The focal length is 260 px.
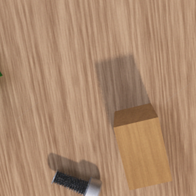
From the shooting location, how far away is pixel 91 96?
0.266 meters

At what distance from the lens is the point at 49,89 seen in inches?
10.56

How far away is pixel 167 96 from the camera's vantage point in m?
0.260

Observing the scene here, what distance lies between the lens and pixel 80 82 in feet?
0.867

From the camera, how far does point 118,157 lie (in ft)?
0.910

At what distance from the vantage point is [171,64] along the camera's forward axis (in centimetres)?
25.4

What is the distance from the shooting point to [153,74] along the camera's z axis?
0.257 meters

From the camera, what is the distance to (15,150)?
284 millimetres

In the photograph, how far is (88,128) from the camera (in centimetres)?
27.3
